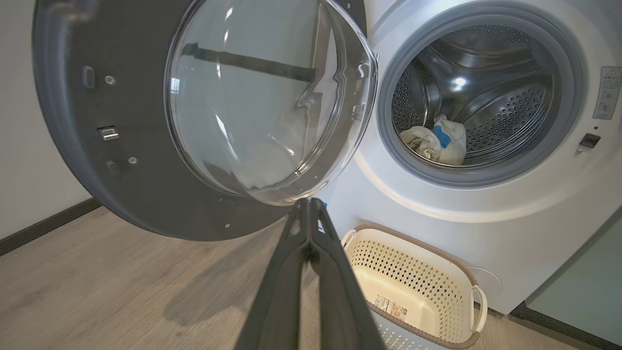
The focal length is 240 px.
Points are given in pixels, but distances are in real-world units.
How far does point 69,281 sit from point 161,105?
0.714 m

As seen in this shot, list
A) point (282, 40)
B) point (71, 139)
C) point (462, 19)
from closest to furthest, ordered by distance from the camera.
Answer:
point (71, 139) → point (282, 40) → point (462, 19)

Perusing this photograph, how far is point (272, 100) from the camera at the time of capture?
0.320 metres

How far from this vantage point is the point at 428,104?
0.750 meters

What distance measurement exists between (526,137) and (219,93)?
21.46 inches

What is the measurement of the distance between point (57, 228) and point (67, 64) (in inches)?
35.22

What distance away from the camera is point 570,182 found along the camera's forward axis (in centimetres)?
39.7

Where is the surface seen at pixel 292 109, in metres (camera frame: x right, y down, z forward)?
(-0.025, -0.087, 0.354)

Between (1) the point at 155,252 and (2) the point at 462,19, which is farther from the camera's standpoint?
(1) the point at 155,252

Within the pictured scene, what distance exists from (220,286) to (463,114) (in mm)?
834

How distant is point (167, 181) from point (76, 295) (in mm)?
612

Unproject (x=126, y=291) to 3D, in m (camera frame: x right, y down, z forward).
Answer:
(-0.466, 0.314, 0.587)

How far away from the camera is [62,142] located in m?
0.180

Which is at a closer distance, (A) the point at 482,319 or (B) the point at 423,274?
(A) the point at 482,319

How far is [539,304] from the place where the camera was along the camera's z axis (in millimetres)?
508

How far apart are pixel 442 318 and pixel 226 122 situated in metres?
0.640

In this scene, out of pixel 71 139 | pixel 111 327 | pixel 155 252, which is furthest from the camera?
pixel 155 252

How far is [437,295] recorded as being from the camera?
0.585 m

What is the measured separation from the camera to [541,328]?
562 millimetres

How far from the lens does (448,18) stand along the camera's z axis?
0.384 meters

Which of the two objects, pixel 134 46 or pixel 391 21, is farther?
pixel 391 21

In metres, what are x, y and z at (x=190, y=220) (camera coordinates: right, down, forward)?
(-0.152, 0.067, 0.305)

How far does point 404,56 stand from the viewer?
1.453ft
